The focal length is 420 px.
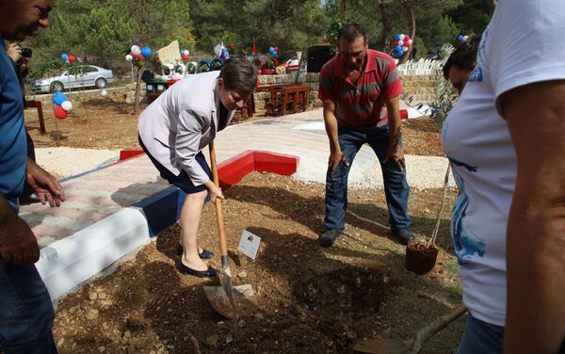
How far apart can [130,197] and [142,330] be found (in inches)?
63.1

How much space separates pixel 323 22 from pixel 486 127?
24008 millimetres

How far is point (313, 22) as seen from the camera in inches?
901

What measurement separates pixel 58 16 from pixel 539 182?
81.4 ft

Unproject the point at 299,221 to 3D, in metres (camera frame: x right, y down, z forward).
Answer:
(0.17, 0.43, 4.04)

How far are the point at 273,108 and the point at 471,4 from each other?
30110 millimetres

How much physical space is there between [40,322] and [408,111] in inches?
379

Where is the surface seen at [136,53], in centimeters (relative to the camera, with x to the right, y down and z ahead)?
(-404, -341, 1149)

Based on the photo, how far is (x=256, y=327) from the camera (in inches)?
97.2

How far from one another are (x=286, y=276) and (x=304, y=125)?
18.2ft

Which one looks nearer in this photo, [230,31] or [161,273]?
[161,273]

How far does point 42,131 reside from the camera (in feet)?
32.2

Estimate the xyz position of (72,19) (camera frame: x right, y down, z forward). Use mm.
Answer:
(-10838, -8122, 21469)

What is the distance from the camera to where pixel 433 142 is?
7664 mm

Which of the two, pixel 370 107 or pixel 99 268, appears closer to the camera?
pixel 99 268

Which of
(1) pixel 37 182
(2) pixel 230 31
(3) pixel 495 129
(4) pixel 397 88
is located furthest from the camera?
(2) pixel 230 31

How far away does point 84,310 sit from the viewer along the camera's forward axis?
8.36 ft

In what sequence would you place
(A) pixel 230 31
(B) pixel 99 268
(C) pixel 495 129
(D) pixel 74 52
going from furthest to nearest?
(A) pixel 230 31 > (D) pixel 74 52 > (B) pixel 99 268 > (C) pixel 495 129

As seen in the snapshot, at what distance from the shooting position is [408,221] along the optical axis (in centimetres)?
375

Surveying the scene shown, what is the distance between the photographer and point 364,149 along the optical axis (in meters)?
6.40

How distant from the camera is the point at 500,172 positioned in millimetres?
808

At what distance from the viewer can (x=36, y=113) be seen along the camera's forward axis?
45.0 feet
